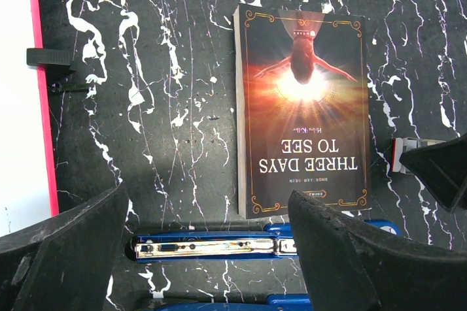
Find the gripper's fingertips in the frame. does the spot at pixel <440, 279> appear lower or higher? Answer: Lower
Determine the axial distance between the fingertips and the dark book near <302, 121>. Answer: Approx. 13.3 centimetres
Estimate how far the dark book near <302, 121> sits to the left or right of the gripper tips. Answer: Right 9.7 centimetres
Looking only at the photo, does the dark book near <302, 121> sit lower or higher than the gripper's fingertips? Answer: Higher
